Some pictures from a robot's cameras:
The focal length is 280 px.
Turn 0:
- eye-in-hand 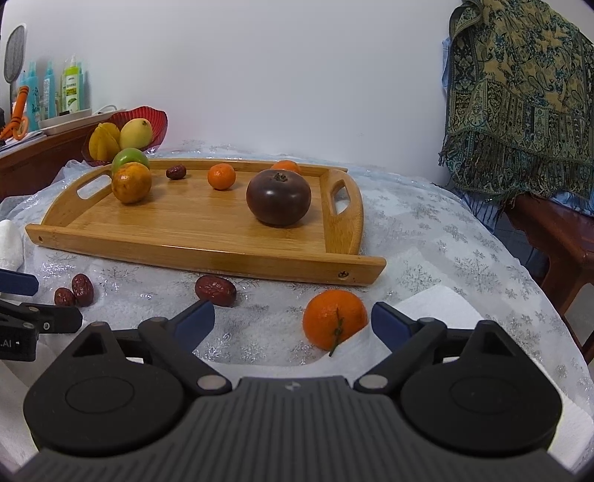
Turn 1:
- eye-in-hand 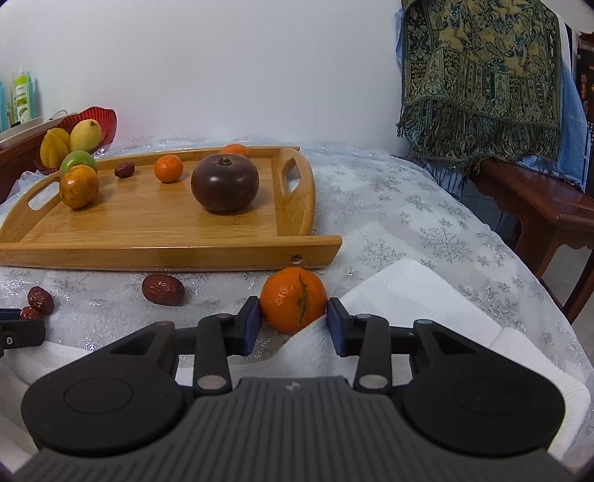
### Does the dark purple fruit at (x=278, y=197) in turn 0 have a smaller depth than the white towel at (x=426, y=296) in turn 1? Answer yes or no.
no

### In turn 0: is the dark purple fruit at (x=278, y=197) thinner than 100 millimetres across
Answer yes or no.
yes

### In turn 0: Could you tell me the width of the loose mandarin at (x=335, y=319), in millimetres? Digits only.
40

